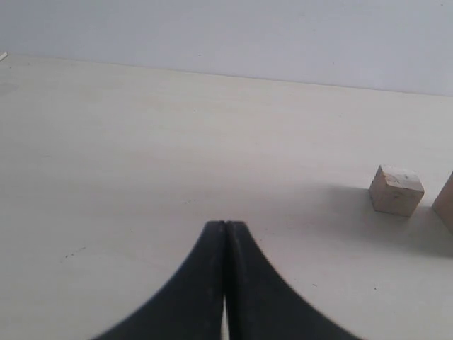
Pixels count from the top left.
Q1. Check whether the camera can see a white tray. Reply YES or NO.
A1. NO

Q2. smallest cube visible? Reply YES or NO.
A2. YES

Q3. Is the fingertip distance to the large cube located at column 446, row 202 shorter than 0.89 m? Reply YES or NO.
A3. YES

